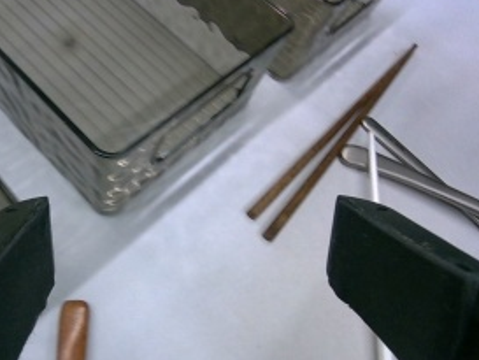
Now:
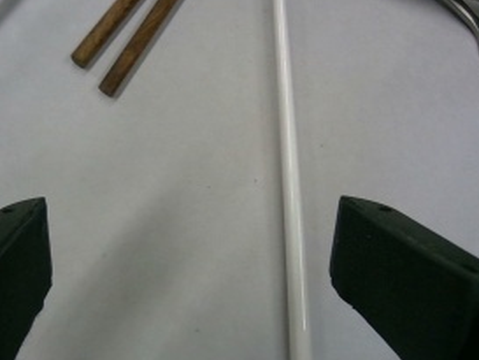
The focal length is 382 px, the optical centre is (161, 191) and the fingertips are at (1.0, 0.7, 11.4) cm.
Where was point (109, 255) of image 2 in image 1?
[262, 347]
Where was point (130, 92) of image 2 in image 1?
[280, 240]
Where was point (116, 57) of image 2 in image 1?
[274, 216]
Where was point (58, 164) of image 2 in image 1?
[233, 278]
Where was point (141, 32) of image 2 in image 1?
[291, 204]
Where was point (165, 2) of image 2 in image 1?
[306, 188]
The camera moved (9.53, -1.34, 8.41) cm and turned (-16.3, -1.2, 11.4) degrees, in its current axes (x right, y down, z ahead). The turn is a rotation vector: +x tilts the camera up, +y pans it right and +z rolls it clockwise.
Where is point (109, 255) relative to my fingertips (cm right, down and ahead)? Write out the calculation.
In image 1: (262, 347)
Lens distortion: small
Without the rotation = (262, 347) rotated by (16.3, 1.2, -11.4) degrees = (281, 210)
Parallax in x = 281 - 109 = 172 px
Pixels from centre = 281 - 161 = 120 px
Depth = (focal length * move right - pixels from centre * move ahead) / parallax = (382 * 9.53 - 120 * 8.41) / 172 = (3640.46 - 1009.2) / 172 = 2631.26 / 172 = 15.3 cm
Right of the camera = (x - centre x) * depth / focal length = (109 - 161) * 15.3 / 382 = -2.1 cm
Down from the camera = (y - centre y) * depth / focal length = (255 - 191) * 15.3 / 382 = 2.6 cm
Offset = (right, down, depth) - fingertips = (-2.1, 2.6, 15.3) - (1.0, 0.7, 11.4) = (-3.1, 1.9, 3.9) cm
Between the fingers? no
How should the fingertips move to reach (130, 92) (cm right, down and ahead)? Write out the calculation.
In image 1: (280, 240)
Lens distortion: small
Without the rotation = (280, 240) rotated by (16.3, 1.2, -11.4) degrees = (287, 105)
Parallax in x = 287 - 130 = 157 px
Pixels from centre = 287 - 161 = 126 px
Depth = (focal length * move right - pixels from centre * move ahead) / parallax = (382 * 9.53 - 126 * 8.41) / 157 = (3640.46 - 1059.66) / 157 = 2580.8 / 157 = 16.4 cm
Right of the camera = (x - centre x) * depth / focal length = (130 - 161) * 16.4 / 382 = -1.3 cm
Down from the camera = (y - centre y) * depth / focal length = (92 - 191) * 16.4 / 382 = -4.3 cm
Offset = (right, down, depth) - fingertips = (-1.3, -4.3, 16.4) - (1.0, 0.7, 11.4) = (-2.3, -5.0, 5.0) cm
Between the fingers? no
